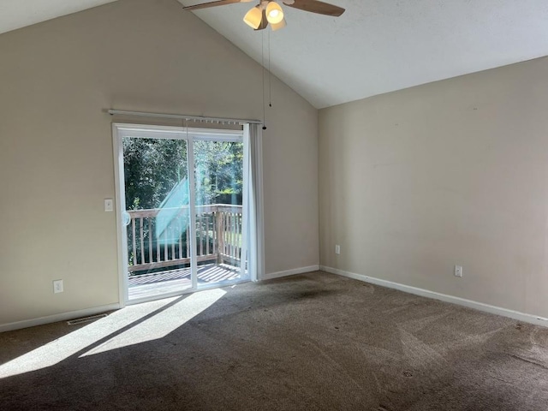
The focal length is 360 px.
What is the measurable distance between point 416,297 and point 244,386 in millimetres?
2544

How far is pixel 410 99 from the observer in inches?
168

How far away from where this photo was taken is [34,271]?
3.53m

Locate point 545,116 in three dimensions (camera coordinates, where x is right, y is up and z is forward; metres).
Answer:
(2.41, 0.80, 3.23)

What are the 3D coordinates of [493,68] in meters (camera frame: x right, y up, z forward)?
(2.13, 1.33, 3.52)

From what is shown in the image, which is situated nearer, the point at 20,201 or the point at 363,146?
the point at 20,201

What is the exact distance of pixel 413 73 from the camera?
13.0 ft

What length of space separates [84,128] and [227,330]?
2.50m

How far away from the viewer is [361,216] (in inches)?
195

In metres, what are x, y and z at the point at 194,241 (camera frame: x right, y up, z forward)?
(-0.99, -0.44, 4.54)

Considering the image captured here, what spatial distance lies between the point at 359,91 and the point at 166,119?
7.99 ft

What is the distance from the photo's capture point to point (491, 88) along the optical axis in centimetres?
356

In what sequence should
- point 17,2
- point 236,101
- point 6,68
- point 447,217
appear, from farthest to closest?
point 236,101
point 447,217
point 6,68
point 17,2

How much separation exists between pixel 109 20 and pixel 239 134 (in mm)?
1923

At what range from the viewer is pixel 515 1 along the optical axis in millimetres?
2748

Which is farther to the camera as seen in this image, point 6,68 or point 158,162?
point 158,162

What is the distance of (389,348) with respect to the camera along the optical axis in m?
2.93

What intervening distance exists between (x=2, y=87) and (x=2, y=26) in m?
0.53

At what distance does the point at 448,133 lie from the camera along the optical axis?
3914 mm

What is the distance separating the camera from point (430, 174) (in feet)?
13.5

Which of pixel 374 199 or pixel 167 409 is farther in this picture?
pixel 374 199

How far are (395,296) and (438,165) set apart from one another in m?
1.57

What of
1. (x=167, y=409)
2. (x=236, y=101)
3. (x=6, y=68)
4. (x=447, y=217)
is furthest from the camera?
(x=236, y=101)
